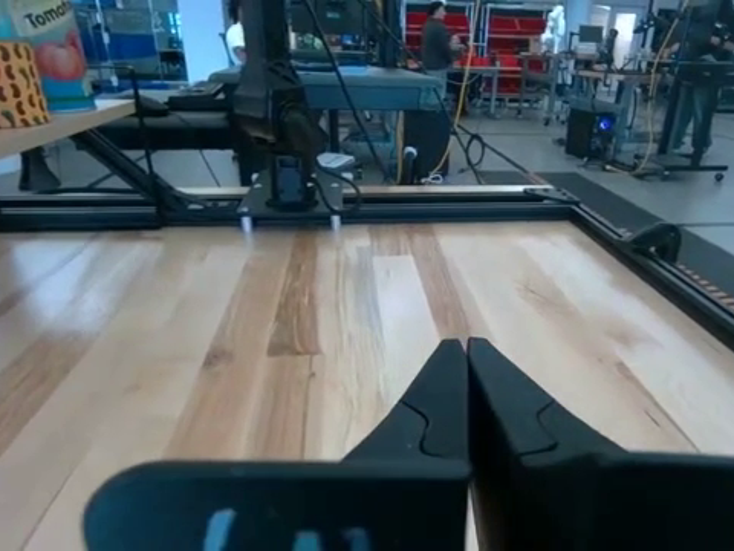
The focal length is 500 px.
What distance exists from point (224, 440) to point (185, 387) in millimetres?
62

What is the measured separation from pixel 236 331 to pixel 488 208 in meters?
0.380

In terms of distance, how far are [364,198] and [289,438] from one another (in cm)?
43.7

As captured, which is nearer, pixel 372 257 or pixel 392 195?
pixel 372 257

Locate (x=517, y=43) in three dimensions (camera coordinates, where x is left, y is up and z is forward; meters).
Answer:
(-1.560, 2.396, 5.002)

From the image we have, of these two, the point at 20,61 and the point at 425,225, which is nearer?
the point at 20,61

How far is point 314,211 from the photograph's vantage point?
2.040 ft

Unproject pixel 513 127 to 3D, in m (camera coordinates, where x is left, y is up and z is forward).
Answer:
(-1.614, 1.626, 5.342)

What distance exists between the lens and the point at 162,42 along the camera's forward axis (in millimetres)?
4519

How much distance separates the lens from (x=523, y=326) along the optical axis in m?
0.405

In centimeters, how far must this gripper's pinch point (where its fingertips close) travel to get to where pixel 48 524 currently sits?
24.5

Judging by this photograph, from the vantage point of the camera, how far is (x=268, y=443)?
0.294 m

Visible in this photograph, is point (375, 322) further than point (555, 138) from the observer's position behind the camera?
No

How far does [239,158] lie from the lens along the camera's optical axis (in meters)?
1.040

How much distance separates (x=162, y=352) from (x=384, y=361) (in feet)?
0.542

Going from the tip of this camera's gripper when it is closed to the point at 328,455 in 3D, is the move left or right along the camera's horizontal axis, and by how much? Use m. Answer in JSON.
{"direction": "left", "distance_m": 0.042}

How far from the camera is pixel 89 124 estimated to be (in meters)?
0.459

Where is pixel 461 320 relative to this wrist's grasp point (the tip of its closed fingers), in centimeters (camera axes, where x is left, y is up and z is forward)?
(-6.0, -1.9, 31.0)

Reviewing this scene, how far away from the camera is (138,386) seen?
1.134 feet

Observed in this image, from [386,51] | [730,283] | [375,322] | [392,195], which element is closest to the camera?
[375,322]

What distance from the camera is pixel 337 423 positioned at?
0.308m

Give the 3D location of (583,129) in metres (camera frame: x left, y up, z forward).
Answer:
(-2.043, 1.379, 4.508)

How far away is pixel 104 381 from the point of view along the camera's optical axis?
0.352 m

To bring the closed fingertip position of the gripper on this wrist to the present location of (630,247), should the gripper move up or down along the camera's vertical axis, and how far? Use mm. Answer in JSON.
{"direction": "up", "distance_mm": 50}

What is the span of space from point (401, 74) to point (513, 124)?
183.86 inches

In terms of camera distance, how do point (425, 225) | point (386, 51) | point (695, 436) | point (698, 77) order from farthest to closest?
point (698, 77)
point (386, 51)
point (425, 225)
point (695, 436)

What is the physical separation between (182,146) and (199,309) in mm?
671
